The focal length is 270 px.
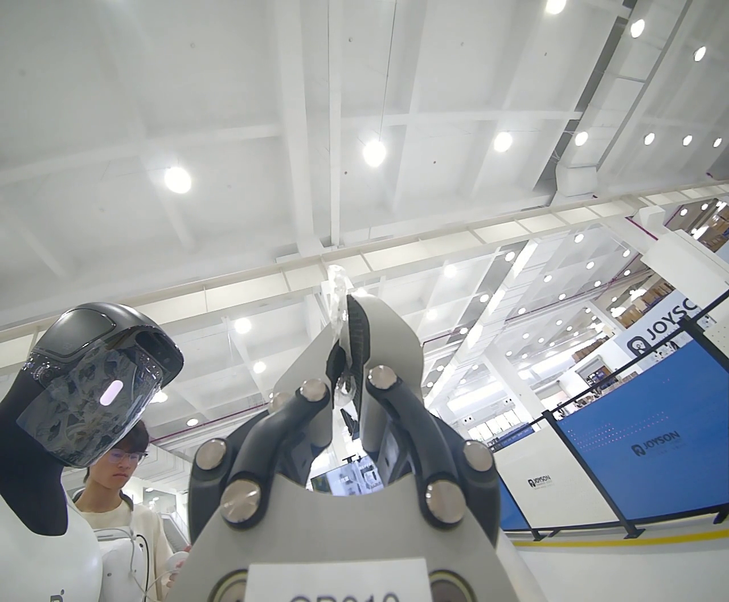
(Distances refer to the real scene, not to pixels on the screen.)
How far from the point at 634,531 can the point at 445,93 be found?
5106 millimetres

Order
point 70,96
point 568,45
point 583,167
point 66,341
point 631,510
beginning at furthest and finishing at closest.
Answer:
point 583,167, point 568,45, point 70,96, point 631,510, point 66,341

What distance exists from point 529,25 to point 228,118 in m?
4.294

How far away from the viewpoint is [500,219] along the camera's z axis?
201.78 inches

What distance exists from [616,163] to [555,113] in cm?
210.4

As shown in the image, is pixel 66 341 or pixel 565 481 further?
pixel 565 481

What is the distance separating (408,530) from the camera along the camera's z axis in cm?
6.8

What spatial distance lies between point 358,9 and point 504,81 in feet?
7.842

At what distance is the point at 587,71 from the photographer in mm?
3965

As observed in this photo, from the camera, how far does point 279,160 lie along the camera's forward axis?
3860 millimetres

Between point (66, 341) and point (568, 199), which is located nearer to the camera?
point (66, 341)

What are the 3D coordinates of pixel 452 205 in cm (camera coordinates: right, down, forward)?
(185.3, -185.2, 511.3)

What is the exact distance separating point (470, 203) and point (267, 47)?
4.066 meters

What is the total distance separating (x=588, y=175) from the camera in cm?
517.1

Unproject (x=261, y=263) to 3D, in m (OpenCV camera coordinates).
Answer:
(-1.566, -0.663, 4.591)

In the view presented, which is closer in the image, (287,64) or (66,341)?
(66,341)

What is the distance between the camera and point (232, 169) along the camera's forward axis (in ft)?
12.362

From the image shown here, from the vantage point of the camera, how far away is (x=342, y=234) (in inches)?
186.91

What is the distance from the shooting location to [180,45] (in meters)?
2.800

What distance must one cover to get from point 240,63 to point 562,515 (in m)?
5.626

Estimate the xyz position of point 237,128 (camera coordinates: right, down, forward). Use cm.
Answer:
(-152.7, -228.0, 344.2)

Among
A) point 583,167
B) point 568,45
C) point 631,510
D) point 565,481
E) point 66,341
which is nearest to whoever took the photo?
point 66,341

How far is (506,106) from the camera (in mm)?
4010
